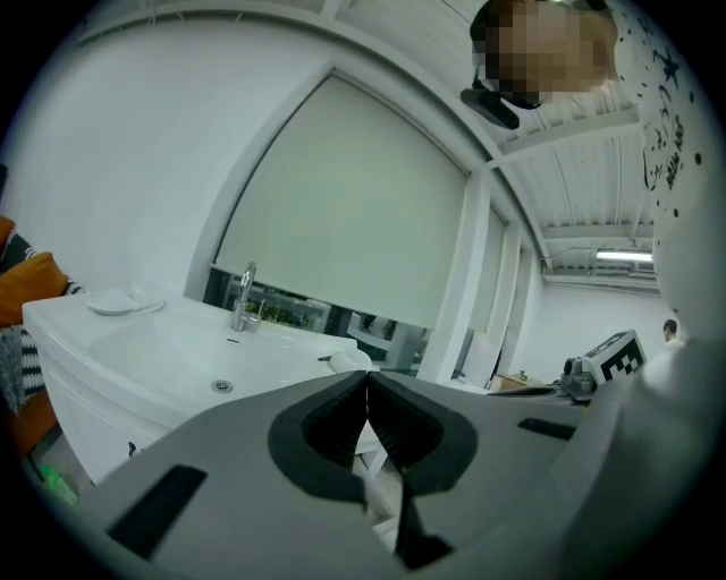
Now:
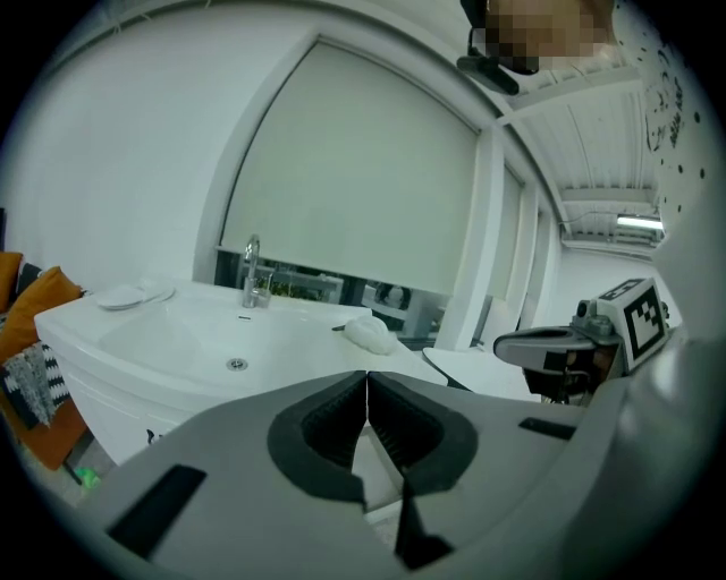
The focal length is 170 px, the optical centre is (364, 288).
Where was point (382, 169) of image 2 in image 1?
[376, 206]
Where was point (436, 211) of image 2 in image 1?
[423, 247]
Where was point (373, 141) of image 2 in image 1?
[370, 178]
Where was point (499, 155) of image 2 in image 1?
[486, 196]
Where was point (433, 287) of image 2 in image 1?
[417, 320]
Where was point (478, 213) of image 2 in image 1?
[463, 251]
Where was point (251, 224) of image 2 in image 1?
[247, 246]
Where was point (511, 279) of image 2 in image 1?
[493, 312]
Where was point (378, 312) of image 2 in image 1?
[362, 341]
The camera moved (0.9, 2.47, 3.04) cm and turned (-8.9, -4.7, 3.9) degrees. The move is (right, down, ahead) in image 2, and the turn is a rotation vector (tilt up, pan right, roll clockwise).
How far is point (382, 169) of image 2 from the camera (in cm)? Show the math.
Match in image 1: (376, 206)
Lens distortion: too large to triangulate
Depth ~ 88.9 cm
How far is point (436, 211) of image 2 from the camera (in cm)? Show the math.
Match in image 1: (423, 247)
Lens distortion: too large to triangulate
Depth ~ 109.0 cm
